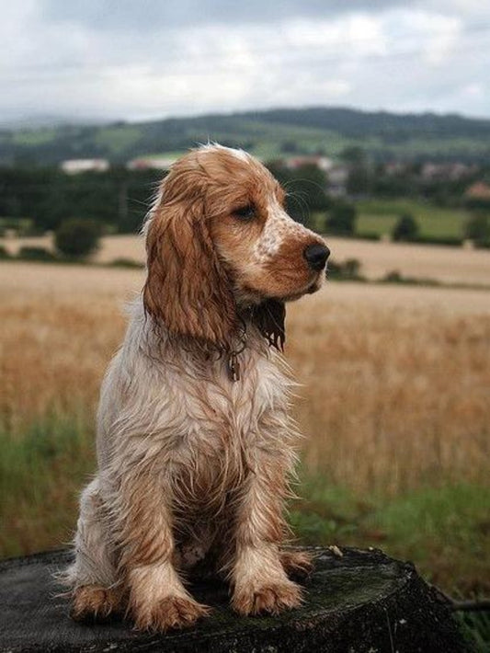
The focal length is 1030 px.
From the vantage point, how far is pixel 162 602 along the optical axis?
4559mm

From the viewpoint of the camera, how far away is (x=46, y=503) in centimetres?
938

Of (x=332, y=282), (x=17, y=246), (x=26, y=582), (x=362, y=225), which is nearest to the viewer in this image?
(x=26, y=582)

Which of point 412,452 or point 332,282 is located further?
point 332,282

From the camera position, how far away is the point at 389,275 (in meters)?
52.8

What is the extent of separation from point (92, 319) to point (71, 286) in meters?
15.2

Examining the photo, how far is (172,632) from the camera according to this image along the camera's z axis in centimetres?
448

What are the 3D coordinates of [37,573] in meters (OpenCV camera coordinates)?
(-1.21, 1.44, 5.98)

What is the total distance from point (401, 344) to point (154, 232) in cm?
1513

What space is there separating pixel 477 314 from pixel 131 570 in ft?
79.4

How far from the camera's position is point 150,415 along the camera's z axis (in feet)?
14.9

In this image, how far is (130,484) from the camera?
15.2 feet

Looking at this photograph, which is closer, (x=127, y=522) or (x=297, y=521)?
(x=127, y=522)

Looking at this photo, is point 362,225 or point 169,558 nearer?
point 169,558

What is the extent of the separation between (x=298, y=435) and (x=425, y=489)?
524 centimetres

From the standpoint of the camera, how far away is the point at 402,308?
28625 millimetres

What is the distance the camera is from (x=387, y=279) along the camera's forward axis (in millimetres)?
52281

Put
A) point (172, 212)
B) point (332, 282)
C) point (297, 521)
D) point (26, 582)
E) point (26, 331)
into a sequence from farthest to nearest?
point (332, 282), point (26, 331), point (297, 521), point (26, 582), point (172, 212)

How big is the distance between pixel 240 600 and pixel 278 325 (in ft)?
4.15

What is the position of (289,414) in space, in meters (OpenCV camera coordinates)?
(0.21, 0.41, 4.84)

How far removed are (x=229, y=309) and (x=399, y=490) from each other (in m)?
5.92

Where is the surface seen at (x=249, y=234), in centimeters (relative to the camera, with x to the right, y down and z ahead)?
(2, -40, 444)

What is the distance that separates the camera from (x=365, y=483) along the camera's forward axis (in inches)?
394
